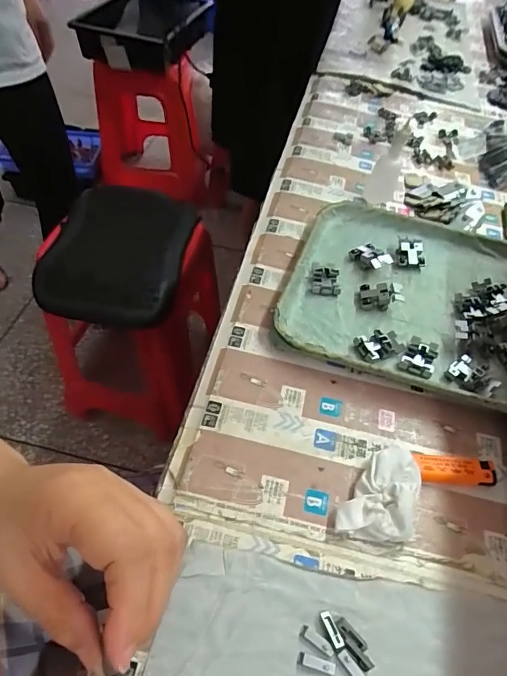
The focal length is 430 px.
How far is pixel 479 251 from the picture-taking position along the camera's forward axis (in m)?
0.548

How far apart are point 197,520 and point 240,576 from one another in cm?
5.3

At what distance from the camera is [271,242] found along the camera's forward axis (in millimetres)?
553

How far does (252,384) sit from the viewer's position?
41.7cm

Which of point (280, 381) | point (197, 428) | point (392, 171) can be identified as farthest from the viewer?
point (392, 171)

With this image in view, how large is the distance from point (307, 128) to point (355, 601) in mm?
684

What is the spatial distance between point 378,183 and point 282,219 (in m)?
0.154

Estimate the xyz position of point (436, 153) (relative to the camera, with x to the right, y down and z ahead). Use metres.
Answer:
(0.294, -0.288, 0.731)

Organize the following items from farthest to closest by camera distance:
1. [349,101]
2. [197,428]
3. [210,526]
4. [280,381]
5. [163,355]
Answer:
[163,355]
[349,101]
[280,381]
[197,428]
[210,526]

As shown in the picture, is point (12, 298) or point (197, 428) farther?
point (12, 298)

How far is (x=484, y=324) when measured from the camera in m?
0.463

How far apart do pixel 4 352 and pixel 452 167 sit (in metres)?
1.264

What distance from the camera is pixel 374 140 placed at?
0.729 m

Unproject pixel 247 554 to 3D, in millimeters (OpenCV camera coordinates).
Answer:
(-4, 168, 314)

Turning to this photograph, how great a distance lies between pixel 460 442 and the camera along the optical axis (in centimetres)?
39.8

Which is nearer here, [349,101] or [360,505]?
[360,505]

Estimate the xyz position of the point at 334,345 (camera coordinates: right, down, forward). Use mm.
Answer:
(85, 11, 452)

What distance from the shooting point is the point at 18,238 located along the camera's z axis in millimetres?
1579

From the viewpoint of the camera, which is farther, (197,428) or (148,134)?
(148,134)

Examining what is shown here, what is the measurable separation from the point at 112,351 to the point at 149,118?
40.98 inches

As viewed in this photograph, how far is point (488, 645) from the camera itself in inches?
11.38

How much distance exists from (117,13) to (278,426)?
1.707 metres

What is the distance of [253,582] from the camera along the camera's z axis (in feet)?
0.987
